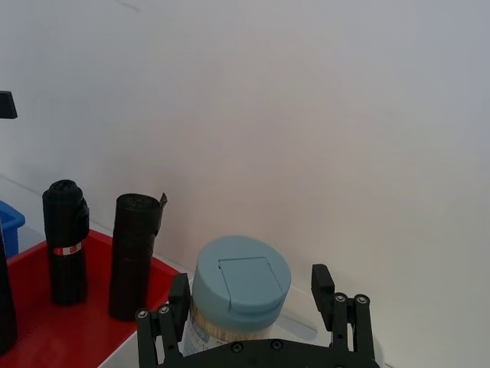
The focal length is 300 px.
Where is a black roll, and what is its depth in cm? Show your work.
Location: (138, 211)
Opposite edges: (112, 253), (151, 258)
Span in pixels = √((151 - 112)² + (258 - 253)²) = 39 px
Actual span ≈ 4.3 cm
Distance = focal length · actual span / span in pixels = 300 · 4.3 / 39 = 33.1 cm
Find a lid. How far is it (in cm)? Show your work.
Location: (242, 279)
Opposite edges: (225, 328), (255, 239)
Span in pixels = √((255 - 225)² + (328 - 239)²) = 94 px
Actual span ≈ 4.4 cm
Distance = focal length · actual span / span in pixels = 300 · 4.4 / 94 = 14.0 cm
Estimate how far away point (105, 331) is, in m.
0.357
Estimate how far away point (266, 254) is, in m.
0.153
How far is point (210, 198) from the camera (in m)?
0.431
